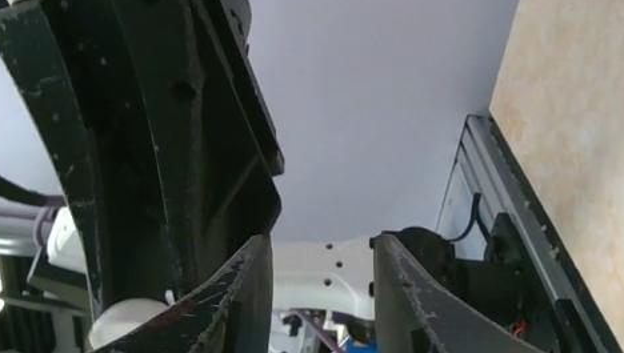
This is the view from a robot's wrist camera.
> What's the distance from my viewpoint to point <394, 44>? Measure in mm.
It's 747 millimeters away.
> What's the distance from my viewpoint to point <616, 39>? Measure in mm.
It's 435 millimeters away.
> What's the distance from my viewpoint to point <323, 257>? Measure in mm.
It's 535 millimeters away.
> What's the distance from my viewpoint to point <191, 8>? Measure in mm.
It's 183 millimeters away.
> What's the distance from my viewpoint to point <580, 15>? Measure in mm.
It's 498 millimeters away.
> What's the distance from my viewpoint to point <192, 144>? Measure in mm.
It's 179 millimeters away.
